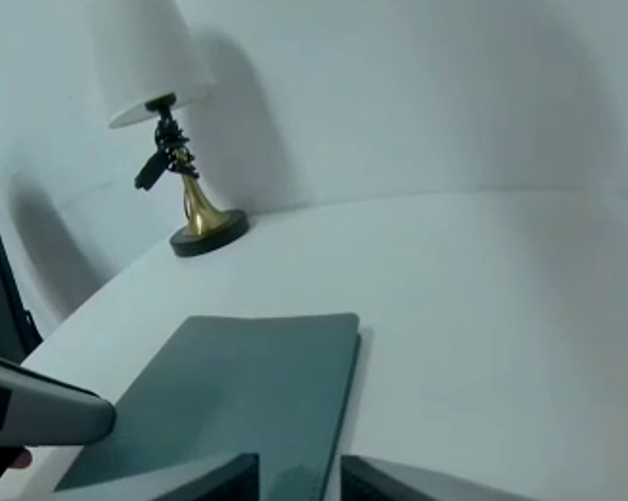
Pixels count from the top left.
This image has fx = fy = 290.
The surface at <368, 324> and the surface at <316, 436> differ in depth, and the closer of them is the surface at <316, 436>.
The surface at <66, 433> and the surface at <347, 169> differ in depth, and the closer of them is the surface at <66, 433>.
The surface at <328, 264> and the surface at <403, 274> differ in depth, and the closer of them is the surface at <403, 274>.
